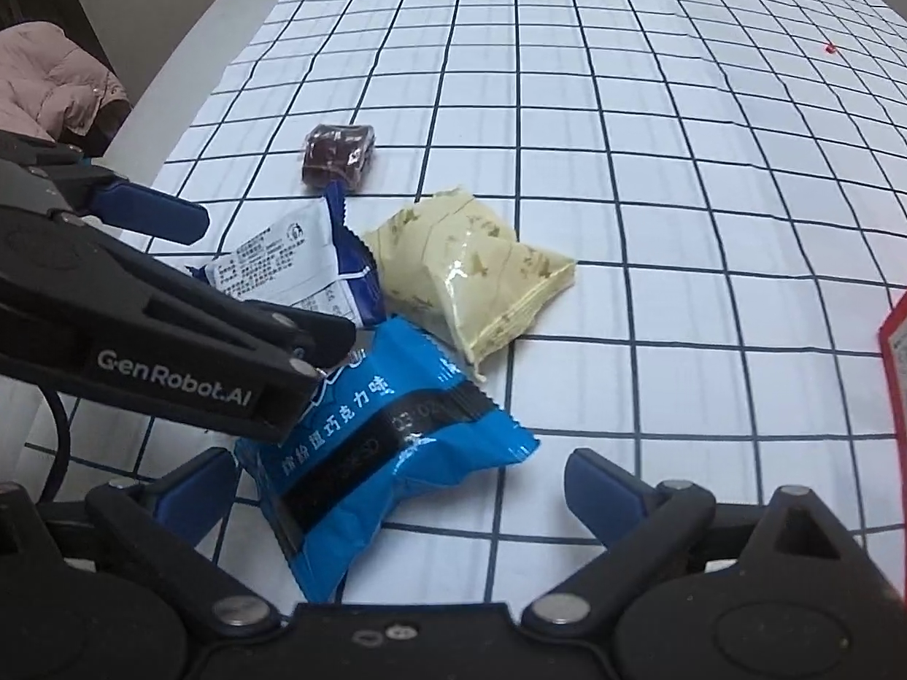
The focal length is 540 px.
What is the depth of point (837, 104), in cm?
26.8
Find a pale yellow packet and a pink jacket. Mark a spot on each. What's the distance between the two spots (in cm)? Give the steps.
Pale yellow packet: pixel (457, 269), depth ≈ 18.2 cm
Pink jacket: pixel (27, 78), depth ≈ 66.7 cm
Difference across the image ≈ 75.0 cm
Depth difference = 66.7 − 18.2 = 48.5 cm
Distance = √(difference across the image² + depth difference²) = √(75.0² + 48.5²) = 89.3 cm
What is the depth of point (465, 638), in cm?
5.3
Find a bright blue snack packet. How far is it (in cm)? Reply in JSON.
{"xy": [396, 424], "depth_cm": 15.5}
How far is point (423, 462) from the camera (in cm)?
15.2
